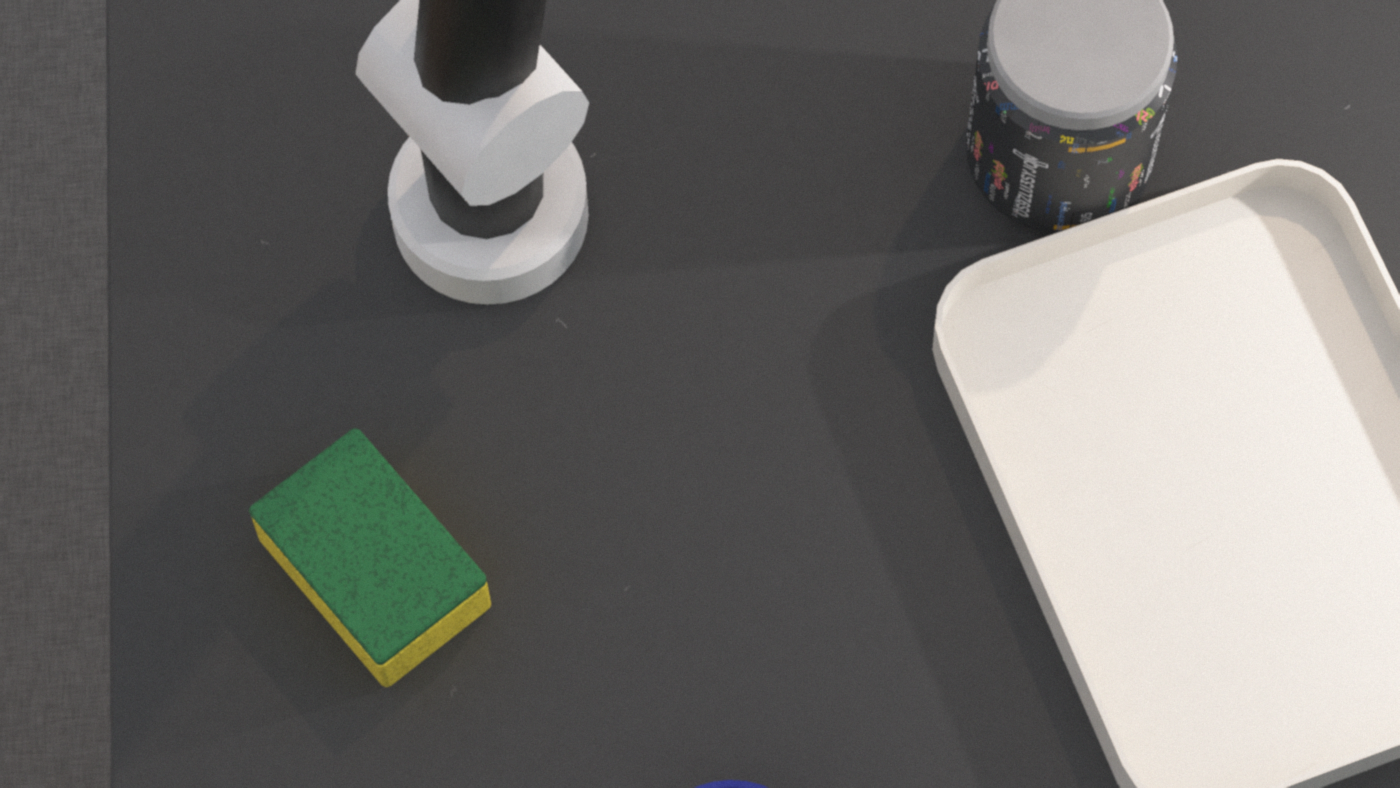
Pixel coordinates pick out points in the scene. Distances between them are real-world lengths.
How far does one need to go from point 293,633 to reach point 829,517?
248 millimetres

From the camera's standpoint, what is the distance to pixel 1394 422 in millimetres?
1685

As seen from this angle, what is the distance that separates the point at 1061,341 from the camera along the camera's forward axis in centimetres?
170.1

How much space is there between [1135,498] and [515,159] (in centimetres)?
32.4

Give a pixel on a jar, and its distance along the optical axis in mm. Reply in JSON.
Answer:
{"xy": [1069, 107], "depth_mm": 1615}

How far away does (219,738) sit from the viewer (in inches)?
64.42

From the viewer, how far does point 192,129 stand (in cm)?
175.0

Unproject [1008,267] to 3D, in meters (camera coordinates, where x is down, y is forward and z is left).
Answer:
(-0.059, 1.705, -0.143)

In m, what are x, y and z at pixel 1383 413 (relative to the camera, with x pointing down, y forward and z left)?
(0.009, 1.686, -0.313)

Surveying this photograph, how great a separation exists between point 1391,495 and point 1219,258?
0.138 meters

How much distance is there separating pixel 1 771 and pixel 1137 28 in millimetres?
1150

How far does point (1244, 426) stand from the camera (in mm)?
1685

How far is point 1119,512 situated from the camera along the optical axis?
1.669 m

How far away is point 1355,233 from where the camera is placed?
170.5cm

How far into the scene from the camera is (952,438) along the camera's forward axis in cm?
168.7
